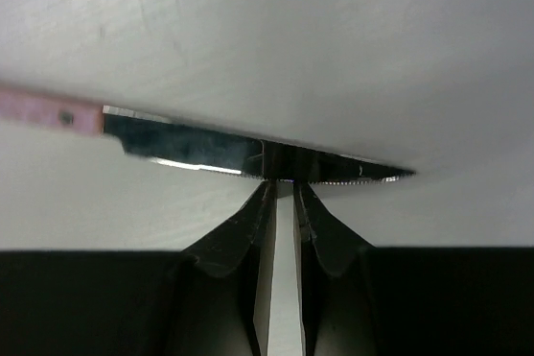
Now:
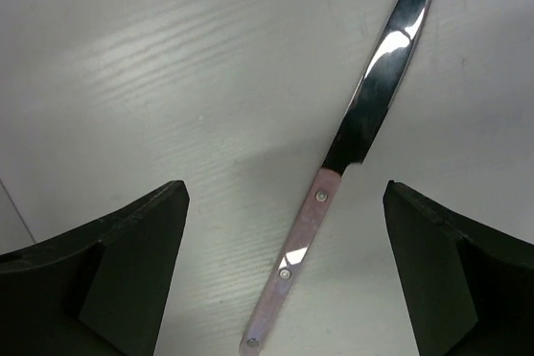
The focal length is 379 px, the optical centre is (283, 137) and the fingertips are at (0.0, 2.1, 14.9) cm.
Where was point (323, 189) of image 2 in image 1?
[73, 117]
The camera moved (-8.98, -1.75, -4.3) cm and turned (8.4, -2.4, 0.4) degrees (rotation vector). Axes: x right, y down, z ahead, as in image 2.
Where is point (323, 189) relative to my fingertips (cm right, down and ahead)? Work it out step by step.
Match in image 1: (73, 117)
Lens distortion: small
With the camera's turn undone = (73, 117) rotated by (-8.4, 2.4, -0.4) degrees = (93, 174)
Disparity in x = 93 - 323 = -230 px
Pixels from centre = 93 - 283 = -190 px
Depth = (focal length × move right - pixels from centre × move ahead) / disparity = (379 × (-8.98) - (-190) × (-4.3)) / (-230) = (-3403.42 - 817) / (-230) = -4220.42 / (-230) = 18.3 cm
Right of the camera = (x - centre x) × depth / focal length = (323 - 283) × 18.3 / 379 = 1.9 cm
Down from the camera = (y - centre y) × depth / focal length = (189 - 137) × 18.3 / 379 = 2.5 cm
From the fingertips = (right, down, depth) - fingertips = (1.9, 2.5, 18.3) - (0.0, 2.1, 14.9) = (1.9, 0.4, 3.4) cm
Between the fingers? no
